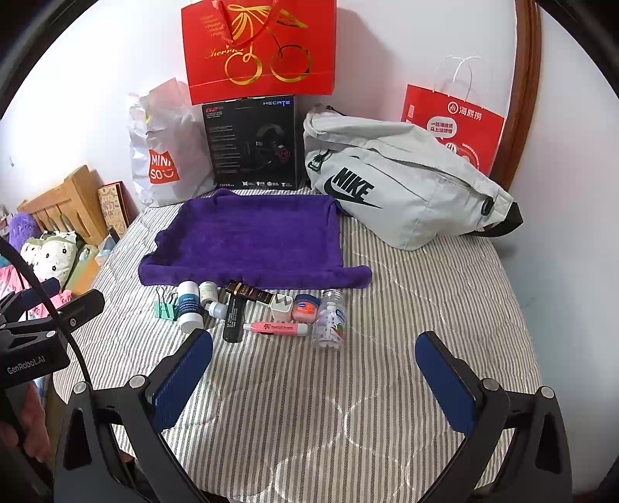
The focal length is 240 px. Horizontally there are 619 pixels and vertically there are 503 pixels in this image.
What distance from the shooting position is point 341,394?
0.256 meters

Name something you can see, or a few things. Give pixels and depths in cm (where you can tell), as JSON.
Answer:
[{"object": "Vaseline jar", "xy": [306, 308], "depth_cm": 32.2}, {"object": "black bar", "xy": [234, 320], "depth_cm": 31.4}, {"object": "green binder clip", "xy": [166, 308], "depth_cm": 31.6}, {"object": "pink pen", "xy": [276, 328], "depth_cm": 30.7}, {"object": "red paper bag", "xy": [453, 128], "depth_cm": 38.4}, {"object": "clear pill bottle", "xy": [331, 319]}]

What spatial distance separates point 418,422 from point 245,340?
254mm

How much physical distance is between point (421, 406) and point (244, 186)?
0.581 meters

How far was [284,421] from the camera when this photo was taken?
0.765 feet

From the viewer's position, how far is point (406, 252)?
1.386ft

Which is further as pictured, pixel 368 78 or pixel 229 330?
pixel 368 78

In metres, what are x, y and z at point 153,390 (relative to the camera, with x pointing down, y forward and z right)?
(0.044, 0.060, -0.056)

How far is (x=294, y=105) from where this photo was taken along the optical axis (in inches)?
15.82

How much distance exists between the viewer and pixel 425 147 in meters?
0.332

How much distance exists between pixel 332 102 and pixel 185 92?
355mm

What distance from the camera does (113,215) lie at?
2.267 feet

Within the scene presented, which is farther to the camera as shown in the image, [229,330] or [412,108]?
[412,108]

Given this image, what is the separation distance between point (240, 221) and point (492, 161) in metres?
0.617

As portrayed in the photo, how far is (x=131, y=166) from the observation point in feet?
1.444

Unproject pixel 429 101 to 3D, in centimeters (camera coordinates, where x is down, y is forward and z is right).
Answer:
(-32.7, 35.9, 23.1)

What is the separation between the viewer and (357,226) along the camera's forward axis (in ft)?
1.537
